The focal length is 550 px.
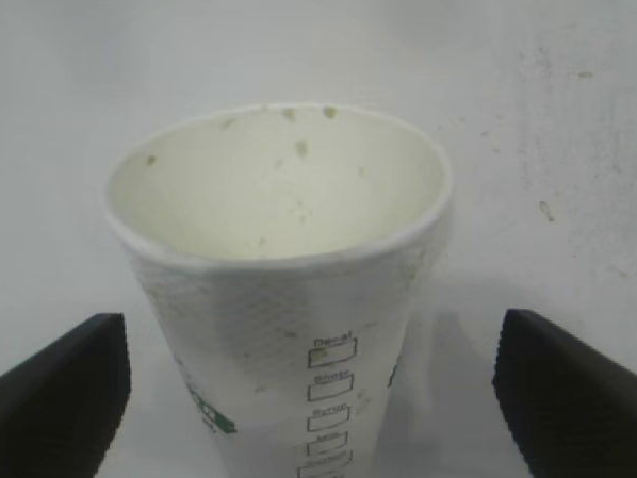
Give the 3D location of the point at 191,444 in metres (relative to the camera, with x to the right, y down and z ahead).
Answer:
(-0.064, 0.103, 0.281)

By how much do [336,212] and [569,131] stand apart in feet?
0.257

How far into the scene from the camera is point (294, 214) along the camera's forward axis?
0.185 m

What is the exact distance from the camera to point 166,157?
16.4cm

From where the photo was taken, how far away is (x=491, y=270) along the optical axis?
7.92 inches

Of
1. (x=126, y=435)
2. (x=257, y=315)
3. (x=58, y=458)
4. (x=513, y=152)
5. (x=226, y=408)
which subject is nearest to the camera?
(x=58, y=458)

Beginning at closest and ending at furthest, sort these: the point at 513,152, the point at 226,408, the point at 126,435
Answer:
the point at 226,408 → the point at 513,152 → the point at 126,435

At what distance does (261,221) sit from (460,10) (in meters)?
0.090

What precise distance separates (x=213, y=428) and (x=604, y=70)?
6.06 inches

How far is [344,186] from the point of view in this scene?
0.186 metres

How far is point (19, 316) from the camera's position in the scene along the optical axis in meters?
0.256

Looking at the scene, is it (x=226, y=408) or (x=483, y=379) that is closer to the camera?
(x=226, y=408)

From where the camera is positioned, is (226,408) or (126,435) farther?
(126,435)

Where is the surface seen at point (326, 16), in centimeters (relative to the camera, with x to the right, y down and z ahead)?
(0.3, -7.1, 17.3)

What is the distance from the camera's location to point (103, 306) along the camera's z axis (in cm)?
24.4

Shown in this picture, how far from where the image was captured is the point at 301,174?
0.607 ft

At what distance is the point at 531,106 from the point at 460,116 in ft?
0.070

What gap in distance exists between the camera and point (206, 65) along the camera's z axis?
189 mm

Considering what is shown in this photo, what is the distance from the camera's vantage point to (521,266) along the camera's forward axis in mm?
198

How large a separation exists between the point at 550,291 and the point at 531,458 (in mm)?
100

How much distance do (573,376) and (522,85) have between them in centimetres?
10.5

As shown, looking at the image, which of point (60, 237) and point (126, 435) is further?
point (126, 435)

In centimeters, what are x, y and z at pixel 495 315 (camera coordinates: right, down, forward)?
(6.7, 2.9, 20.9)
